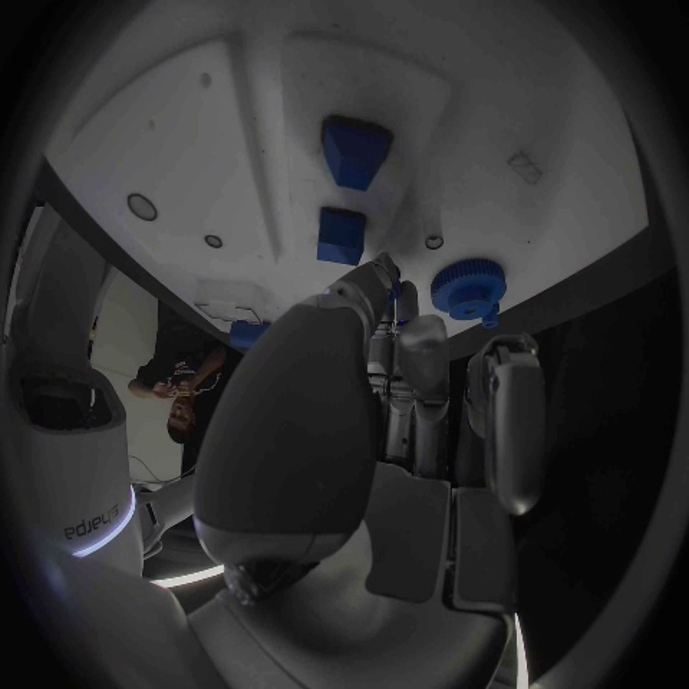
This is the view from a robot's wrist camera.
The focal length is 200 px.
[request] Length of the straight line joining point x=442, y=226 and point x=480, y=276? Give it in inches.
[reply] Looks like 1.6 in.
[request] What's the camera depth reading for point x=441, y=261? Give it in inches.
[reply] 4.6 in or so.
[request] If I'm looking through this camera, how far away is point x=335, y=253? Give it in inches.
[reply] About 3.4 in.
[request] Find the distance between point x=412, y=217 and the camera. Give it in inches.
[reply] I'd say 3.6 in.
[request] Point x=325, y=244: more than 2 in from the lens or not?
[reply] yes
